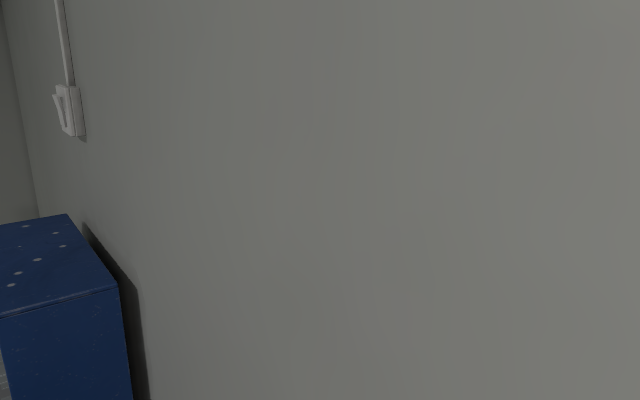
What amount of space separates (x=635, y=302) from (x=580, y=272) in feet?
0.066

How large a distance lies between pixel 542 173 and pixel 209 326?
424 millimetres

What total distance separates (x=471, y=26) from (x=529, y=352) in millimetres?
140

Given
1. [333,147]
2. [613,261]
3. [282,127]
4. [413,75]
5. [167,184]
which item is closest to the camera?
[613,261]

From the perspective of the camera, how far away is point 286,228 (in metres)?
0.355

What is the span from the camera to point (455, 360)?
24.3 centimetres

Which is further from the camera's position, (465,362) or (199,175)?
(199,175)

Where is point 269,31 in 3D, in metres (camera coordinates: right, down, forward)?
(-0.034, -0.114, 0.327)

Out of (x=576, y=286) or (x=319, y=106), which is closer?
(x=576, y=286)

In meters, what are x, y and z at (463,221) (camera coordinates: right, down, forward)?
(0.066, 0.010, 0.223)

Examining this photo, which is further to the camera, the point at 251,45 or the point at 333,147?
the point at 251,45

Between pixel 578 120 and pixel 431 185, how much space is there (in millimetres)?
76

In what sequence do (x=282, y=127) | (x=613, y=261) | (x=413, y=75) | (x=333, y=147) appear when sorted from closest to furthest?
(x=613, y=261) → (x=413, y=75) → (x=333, y=147) → (x=282, y=127)

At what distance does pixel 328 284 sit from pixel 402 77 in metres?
0.149

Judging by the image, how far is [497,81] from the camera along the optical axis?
0.197m

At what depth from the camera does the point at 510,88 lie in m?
0.193

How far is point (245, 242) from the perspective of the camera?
416 millimetres

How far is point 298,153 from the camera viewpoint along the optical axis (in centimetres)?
32.5

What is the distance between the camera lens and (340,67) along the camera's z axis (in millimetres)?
274

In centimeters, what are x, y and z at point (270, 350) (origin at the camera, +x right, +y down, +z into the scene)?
(-4.2, 12.9, 41.4)

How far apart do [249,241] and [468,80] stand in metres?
0.252

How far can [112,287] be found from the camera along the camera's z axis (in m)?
0.731

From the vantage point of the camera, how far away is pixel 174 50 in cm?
46.9
